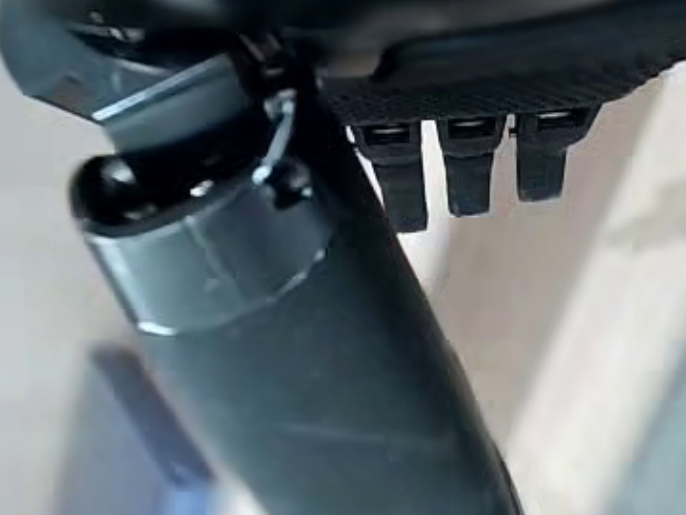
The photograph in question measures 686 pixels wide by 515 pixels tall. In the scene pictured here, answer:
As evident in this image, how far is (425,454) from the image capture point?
67 mm

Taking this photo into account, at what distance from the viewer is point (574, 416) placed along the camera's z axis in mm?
534

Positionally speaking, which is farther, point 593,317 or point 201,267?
point 593,317

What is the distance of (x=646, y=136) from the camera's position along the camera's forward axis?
19.54 inches

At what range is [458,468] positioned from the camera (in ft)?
0.229

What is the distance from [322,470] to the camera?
66mm

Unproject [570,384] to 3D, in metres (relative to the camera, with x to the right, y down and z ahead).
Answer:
(0.220, 0.122, 0.539)

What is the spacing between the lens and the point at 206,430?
66 millimetres

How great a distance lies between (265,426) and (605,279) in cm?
51.7

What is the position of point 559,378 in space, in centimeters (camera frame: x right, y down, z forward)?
(21.3, 11.9, 54.8)

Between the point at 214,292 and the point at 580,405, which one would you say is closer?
the point at 214,292

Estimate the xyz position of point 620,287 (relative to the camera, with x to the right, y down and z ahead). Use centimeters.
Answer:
(25.3, 2.6, 50.5)

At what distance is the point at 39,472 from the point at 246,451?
552 millimetres

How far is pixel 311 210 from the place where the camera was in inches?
2.20

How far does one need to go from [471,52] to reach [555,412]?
55.8 centimetres

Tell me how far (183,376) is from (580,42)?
0.173 ft

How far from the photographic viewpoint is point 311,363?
0.060m

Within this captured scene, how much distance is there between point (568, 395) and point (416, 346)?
1.751 ft

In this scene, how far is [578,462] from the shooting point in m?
0.531

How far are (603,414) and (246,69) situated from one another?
54.7 centimetres

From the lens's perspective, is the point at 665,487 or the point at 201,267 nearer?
the point at 201,267
